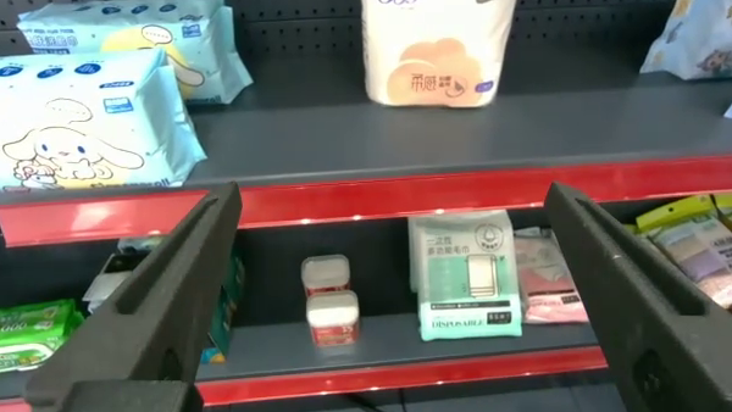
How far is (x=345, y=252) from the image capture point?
0.79m

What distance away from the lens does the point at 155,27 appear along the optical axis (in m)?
0.43

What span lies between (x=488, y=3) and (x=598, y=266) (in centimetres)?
36.4

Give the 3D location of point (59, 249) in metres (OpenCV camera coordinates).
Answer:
(-0.574, 0.081, 0.744)

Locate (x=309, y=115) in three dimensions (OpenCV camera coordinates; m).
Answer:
(-0.065, -0.103, 0.462)

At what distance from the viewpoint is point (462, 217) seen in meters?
0.71

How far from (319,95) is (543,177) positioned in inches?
10.88

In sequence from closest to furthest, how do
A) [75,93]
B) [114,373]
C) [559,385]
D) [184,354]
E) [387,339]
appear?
1. [114,373]
2. [184,354]
3. [75,93]
4. [387,339]
5. [559,385]

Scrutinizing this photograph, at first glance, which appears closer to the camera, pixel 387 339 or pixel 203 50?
pixel 203 50

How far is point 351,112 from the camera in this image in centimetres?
46.3

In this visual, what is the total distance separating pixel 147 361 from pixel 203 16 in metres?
0.45

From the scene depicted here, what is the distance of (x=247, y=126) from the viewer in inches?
17.57

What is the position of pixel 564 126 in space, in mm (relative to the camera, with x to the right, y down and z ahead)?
(212, -85, 430)

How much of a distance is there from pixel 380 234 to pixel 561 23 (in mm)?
474

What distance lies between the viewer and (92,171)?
14.06 inches

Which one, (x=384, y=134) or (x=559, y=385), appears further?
(x=559, y=385)

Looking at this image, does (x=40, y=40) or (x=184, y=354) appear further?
(x=40, y=40)

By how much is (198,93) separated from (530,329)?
628 millimetres

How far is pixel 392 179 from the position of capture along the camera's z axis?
371mm

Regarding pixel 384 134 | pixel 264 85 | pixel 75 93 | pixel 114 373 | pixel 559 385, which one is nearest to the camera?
pixel 114 373

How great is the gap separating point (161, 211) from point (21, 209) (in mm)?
125

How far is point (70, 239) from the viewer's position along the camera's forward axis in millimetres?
387

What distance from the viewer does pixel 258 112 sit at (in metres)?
0.47
